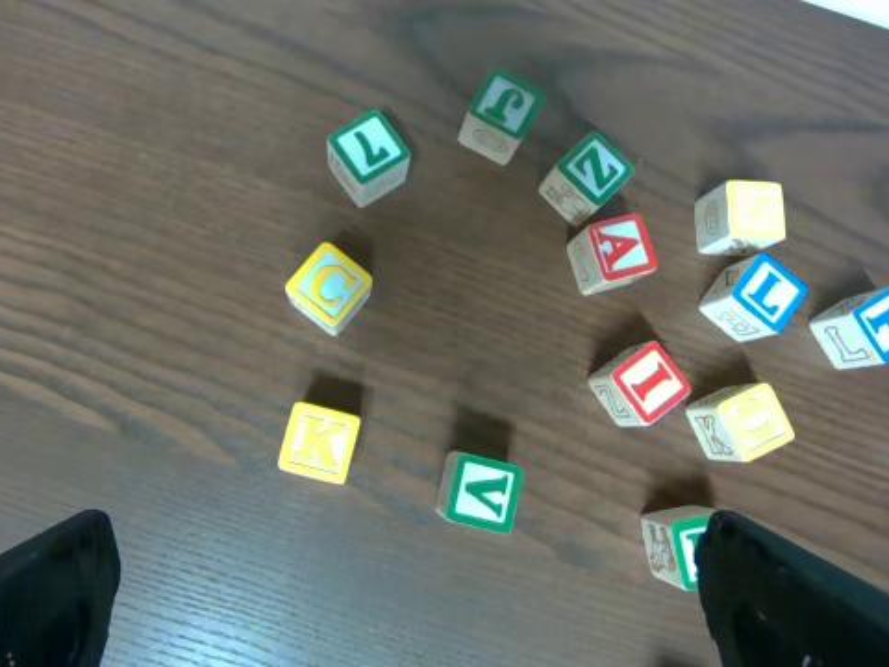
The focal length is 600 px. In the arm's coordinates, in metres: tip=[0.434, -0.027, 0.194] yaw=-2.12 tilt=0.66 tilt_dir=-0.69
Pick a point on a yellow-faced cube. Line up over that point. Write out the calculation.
Yellow-faced cube: at (321, 428)
Where the gripper would land: (354, 482)
Offset right in the picture ~ -0.017 m
Offset up in the picture ~ 0.024 m
Picture right, in the arm's axes = (cos(yaw), sin(yaw)) = (cos(-2.12), sin(-2.12)) = (-0.522, -0.853)
Picture up, in the arm's axes = (-sin(yaw), cos(yaw)) = (0.853, -0.522)
Move = offset right * picture right + offset up * picture up = -0.017 * (-0.522, -0.853) + 0.024 * (0.853, -0.522) = (0.029, 0.002) m
Target = tip + move = (0.434, -0.027) + (0.029, 0.002) = (0.463, -0.025) m
Distance to move = sqrt(0.029**2 + 0.002**2) = 0.029 m
Lined up before the move (within 0.02 m)? 0.029 >= 0.02, so no
